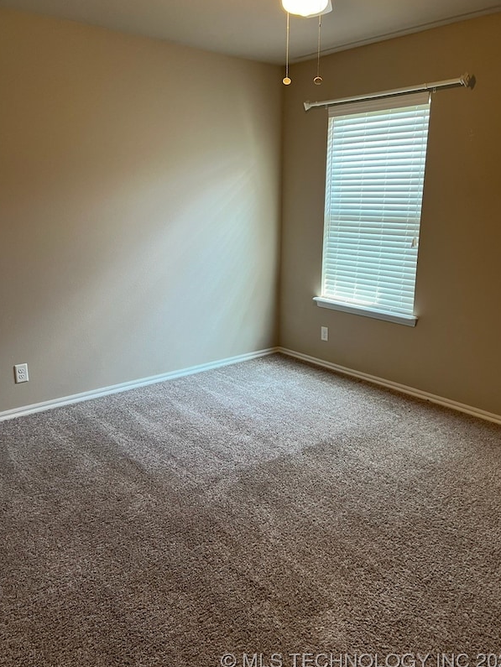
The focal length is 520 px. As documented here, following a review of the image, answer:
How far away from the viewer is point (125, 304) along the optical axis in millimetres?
3747

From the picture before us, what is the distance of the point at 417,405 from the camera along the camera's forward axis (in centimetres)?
358

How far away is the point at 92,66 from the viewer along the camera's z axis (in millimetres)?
3287

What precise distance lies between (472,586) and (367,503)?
59 centimetres

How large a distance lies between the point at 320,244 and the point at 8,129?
7.78ft

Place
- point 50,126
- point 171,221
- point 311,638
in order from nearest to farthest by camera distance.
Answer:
point 311,638 < point 50,126 < point 171,221

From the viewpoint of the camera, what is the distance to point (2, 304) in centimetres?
320

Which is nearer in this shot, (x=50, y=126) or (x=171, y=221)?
(x=50, y=126)

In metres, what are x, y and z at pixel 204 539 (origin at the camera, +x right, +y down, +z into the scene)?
(-0.19, 0.86, 2.17)

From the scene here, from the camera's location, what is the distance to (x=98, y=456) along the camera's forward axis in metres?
2.86

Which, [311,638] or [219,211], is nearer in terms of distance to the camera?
[311,638]

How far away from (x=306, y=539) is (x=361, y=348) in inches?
84.1

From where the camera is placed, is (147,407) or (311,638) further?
(147,407)

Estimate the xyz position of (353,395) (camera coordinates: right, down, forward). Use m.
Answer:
(0.75, 0.45, 3.75)

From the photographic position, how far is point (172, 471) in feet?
8.85

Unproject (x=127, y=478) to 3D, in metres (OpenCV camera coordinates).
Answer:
(-0.62, 0.73, 2.63)

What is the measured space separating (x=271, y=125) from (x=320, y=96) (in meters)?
0.50

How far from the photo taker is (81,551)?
2101 mm

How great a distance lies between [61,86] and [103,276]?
1212 millimetres

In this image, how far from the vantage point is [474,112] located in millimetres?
3123

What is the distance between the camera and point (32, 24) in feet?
9.87

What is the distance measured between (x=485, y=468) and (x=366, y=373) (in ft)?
4.66

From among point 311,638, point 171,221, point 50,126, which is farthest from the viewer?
point 171,221
